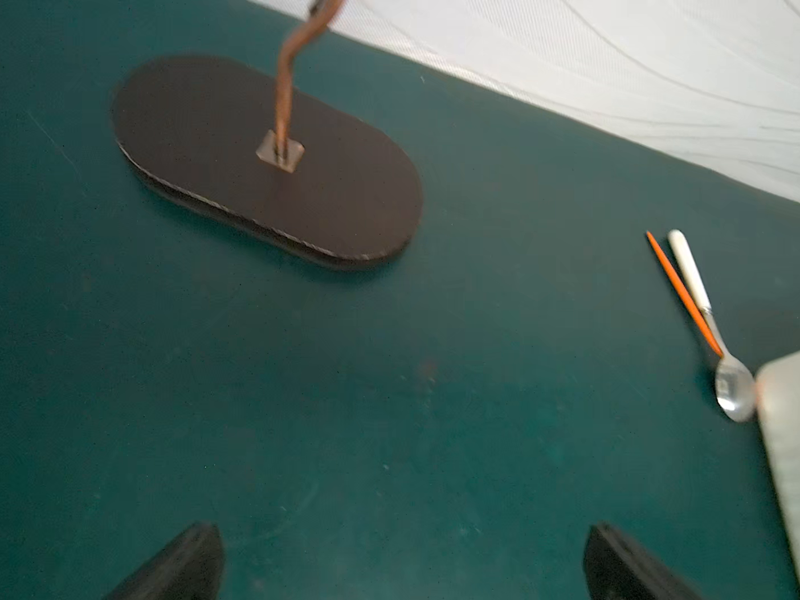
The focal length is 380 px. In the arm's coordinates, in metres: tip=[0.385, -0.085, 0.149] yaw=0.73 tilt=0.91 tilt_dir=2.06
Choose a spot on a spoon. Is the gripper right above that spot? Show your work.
Spoon: at (735, 386)
Where the gripper would land: (332, 524)
Gap right in the picture ≈ 0.341 m
Gap up in the picture ≈ 0.100 m
Picture right, in the arm's axes = (cos(yaw), sin(yaw)) = (cos(0.73), sin(0.73)) = (0.745, 0.667)
Picture up, in the arm's axes = (-sin(yaw), cos(yaw)) = (-0.667, 0.745)
Move = gap right * picture right + gap up * picture up = 0.341 * (0.745, 0.667) + 0.100 * (-0.667, 0.745) = (0.187, 0.302) m
Goal = tip + move = (0.385, -0.085) + (0.187, 0.302) = (0.572, 0.217) m
Distance to move = sqrt(0.187^2 + 0.302^2) = 0.355 m
Lined up (within 0.02 m)? 0.355 >= 0.02, so no
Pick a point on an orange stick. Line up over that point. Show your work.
Orange stick: at (670, 272)
Where the gripper would land: (332, 524)
Gap right in the picture ≈ 0.305 m
Gap up in the picture ≈ 0.202 m
Picture right, in the arm's axes = (cos(yaw), sin(yaw)) = (cos(0.73), sin(0.73)) = (0.745, 0.667)
Picture up, in the arm's axes = (-sin(yaw), cos(yaw)) = (-0.667, 0.745)
Move = gap right * picture right + gap up * picture up = 0.305 * (0.745, 0.667) + 0.202 * (-0.667, 0.745) = (0.092, 0.354) m
Goal = tip + move = (0.385, -0.085) + (0.092, 0.354) = (0.477, 0.269) m
Distance to move = sqrt(0.092^2 + 0.354^2) = 0.366 m
Lined up before the move (within 0.02 m)? 0.366 >= 0.02, so no
